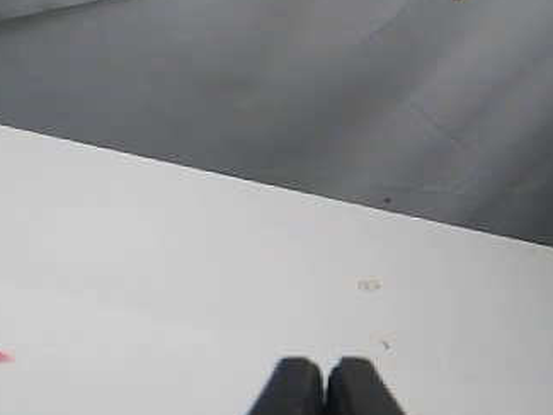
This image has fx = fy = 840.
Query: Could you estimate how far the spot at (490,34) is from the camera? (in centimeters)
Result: Approximately 89.7 cm.
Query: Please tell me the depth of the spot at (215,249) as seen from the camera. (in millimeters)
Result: Estimated at 582 mm.
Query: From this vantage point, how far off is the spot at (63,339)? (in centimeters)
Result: It's 46.4 cm away.
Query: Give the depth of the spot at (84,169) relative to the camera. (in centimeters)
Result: It's roughly 66.0 cm from the lens.
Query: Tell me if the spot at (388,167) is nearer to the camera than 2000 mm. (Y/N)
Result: Y
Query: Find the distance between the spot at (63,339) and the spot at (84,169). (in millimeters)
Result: About 223 mm.
